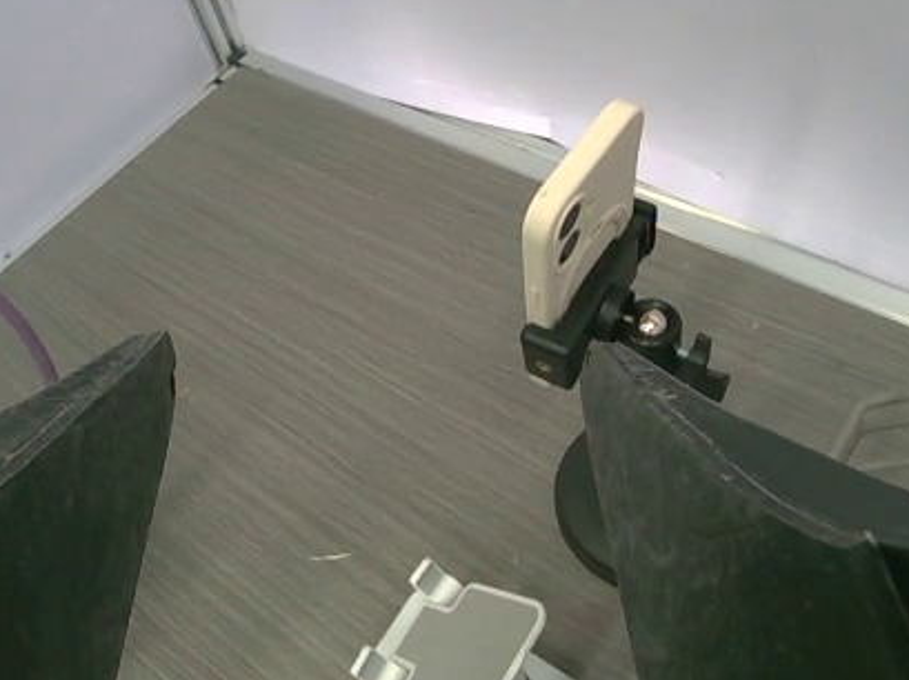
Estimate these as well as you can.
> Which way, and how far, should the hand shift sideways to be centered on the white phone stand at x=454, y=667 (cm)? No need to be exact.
right 3 centimetres
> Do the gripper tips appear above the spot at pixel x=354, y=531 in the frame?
yes
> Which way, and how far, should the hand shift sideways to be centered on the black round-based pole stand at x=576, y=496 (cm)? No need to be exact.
right 11 centimetres
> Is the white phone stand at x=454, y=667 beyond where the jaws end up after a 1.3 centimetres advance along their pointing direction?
yes
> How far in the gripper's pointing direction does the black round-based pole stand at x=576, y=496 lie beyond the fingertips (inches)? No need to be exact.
about 5 inches
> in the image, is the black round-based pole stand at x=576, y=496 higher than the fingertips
no
